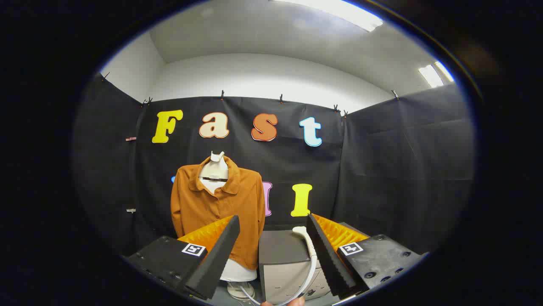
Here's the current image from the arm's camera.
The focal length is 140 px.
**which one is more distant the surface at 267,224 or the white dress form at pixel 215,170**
the surface at 267,224

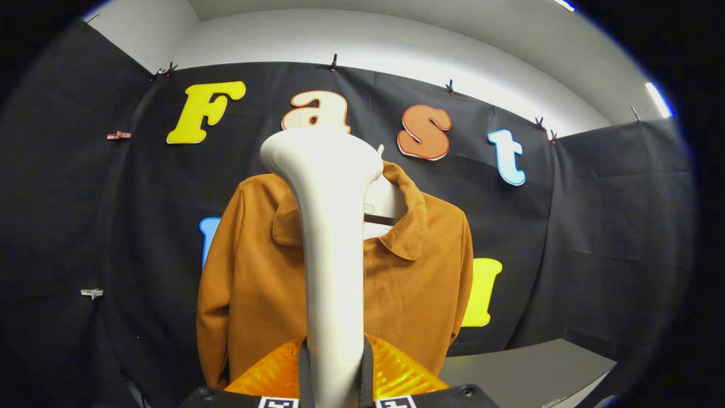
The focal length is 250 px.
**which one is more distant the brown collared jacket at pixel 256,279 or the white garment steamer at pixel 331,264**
the brown collared jacket

